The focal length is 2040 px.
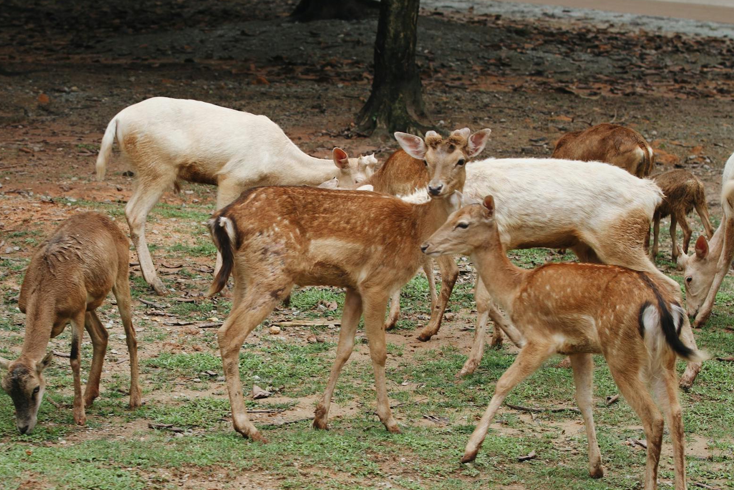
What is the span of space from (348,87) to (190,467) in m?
23.4

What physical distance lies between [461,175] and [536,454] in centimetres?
308

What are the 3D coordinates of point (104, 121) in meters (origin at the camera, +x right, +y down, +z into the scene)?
(-3.99, -1.87, 31.06)

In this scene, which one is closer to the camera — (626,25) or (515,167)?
(515,167)

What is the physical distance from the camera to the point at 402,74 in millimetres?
30759

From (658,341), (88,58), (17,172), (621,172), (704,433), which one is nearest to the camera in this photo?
(658,341)

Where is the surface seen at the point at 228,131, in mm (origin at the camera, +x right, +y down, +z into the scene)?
(-1420, -1161, 20858)

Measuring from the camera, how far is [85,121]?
31.1 meters

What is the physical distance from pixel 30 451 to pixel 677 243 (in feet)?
40.4

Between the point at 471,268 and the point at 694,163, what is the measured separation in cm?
776

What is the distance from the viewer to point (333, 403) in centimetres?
1580

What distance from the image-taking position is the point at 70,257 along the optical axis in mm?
14304

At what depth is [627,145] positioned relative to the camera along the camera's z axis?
73.6 feet

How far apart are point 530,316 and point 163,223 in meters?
11.1

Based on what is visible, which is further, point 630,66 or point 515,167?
point 630,66

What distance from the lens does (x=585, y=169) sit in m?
18.0

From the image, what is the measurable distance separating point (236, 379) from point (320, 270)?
3.54 ft

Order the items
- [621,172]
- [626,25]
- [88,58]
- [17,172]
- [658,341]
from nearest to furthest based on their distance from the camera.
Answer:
[658,341], [621,172], [17,172], [88,58], [626,25]

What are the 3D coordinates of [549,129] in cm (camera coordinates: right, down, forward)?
(287, -182, 3213)

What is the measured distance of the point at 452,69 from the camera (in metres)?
38.9

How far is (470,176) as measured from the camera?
58.3 feet

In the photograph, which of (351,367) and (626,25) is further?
(626,25)

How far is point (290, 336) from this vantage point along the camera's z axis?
732 inches
